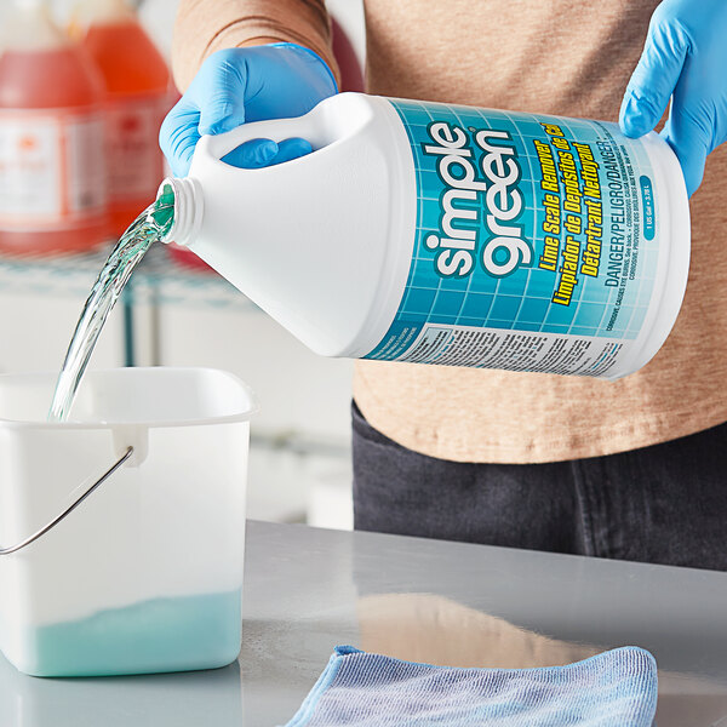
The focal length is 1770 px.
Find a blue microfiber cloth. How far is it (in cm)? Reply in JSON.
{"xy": [480, 693], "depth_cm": 91.6}
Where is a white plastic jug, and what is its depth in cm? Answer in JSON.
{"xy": [450, 235], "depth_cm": 94.2}
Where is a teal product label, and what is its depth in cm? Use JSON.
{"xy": [525, 242], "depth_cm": 95.6}
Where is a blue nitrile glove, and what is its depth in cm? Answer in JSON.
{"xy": [246, 101], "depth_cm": 107.0}
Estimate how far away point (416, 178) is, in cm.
93.5
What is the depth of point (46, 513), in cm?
93.4
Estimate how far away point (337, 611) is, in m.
1.050
